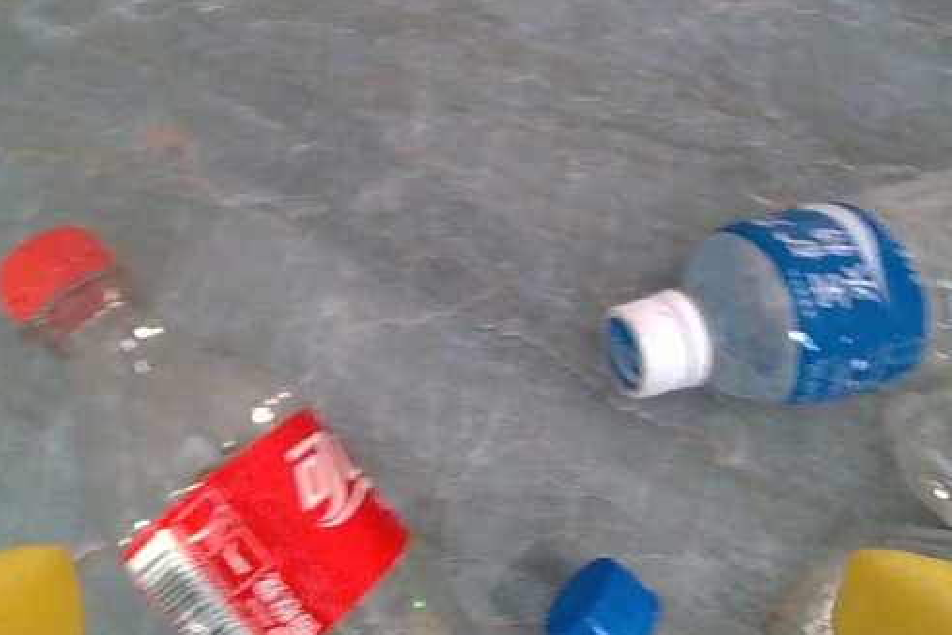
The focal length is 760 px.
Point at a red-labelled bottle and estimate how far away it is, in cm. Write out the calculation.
Position in the image: (254, 564)
Opposite edges: (163, 615), (350, 459)
Span in pixels = √((350 − 163)² + (615 − 459)²) = 244 px
Physical span ≈ 5.8 cm
Distance from the camera = focal length × physical span ÷ span in pixels = 760 × 5.8 ÷ 244 = 18.1 cm
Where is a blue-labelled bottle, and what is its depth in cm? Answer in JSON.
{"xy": [805, 302], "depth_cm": 22.0}
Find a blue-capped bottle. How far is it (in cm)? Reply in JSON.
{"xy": [602, 618], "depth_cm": 20.3}
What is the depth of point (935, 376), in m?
0.253
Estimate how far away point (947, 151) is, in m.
0.320
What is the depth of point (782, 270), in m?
0.223
